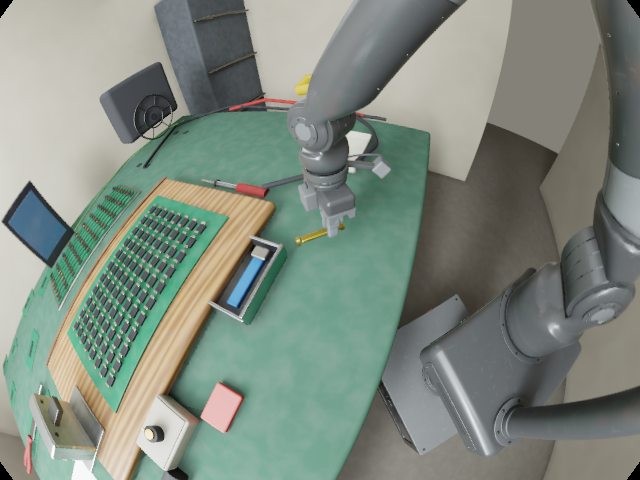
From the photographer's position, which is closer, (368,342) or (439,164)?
(368,342)

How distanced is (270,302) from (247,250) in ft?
0.45

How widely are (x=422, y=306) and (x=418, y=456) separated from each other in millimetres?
806

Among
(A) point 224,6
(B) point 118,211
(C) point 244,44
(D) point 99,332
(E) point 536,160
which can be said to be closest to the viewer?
(D) point 99,332

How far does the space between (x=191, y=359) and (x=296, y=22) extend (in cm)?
196.8

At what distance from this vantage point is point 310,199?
14.21 inches

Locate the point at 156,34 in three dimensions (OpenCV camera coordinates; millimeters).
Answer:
(-1137, -1429, 887)

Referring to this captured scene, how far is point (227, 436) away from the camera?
0.31m

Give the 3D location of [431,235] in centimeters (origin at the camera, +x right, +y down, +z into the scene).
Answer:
(72.9, -2.9, 141.8)

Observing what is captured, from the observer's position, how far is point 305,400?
35.4 centimetres

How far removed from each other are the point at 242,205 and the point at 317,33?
1.50 metres

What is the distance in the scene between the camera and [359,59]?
0.16m

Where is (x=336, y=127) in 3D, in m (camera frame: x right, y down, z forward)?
(0.019, -0.131, 0.251)

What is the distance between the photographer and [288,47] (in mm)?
1355

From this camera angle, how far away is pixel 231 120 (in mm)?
1052

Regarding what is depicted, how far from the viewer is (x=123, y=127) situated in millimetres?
699

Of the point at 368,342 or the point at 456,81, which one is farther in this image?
the point at 456,81

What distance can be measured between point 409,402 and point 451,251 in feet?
3.26

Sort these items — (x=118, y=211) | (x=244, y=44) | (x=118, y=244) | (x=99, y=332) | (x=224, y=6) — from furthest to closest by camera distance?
(x=244, y=44) > (x=224, y=6) > (x=118, y=211) > (x=118, y=244) > (x=99, y=332)

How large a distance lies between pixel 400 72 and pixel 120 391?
2012 millimetres

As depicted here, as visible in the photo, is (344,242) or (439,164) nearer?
(344,242)

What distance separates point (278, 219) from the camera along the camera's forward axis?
23.94 inches

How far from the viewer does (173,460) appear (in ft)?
0.79
